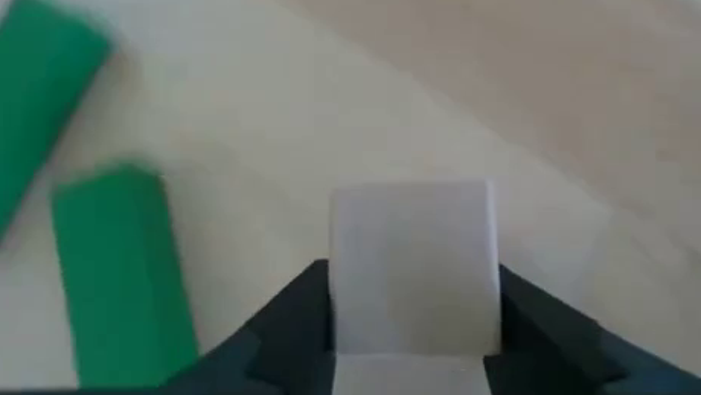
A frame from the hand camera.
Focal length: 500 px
Question: How far away does the pale tan block near <412, 266> sit from the point where this was shot, in centimeters?
Answer: Close to 8.4 centimeters.

Question: Which is farther away in this picture, the spot at pixel <172, 133> or the spot at pixel <273, 351>?
Answer: the spot at pixel <172, 133>

Question: For the spot at pixel <151, 241> and the spot at pixel <464, 293>, which is farther from the camera?
Answer: It would be the spot at pixel <151, 241>.

Question: Find the depth of the spot at pixel <125, 133>. I need it in centimeters.
Answer: It's 13.8 centimeters away.

Question: Compute the norm of the vector from the spot at pixel <182, 182> to the spot at pixel <206, 162>. I need it in centimeters.
Answer: 0.9 centimeters or so.

Question: Looking at this photo, what's the depth of the spot at pixel <182, 182>, in centimeters?
Answer: About 13.2 centimeters from the camera.

Question: Compute the depth of the spot at pixel <206, 162> in camera coordinates. I need it in centimeters.
Answer: Estimated at 13.1 centimeters.

Question: distance from the pale tan block near <412, 266> to the spot at pixel <151, 241>, in centimeters?
Answer: Best guess: 6.7 centimeters.

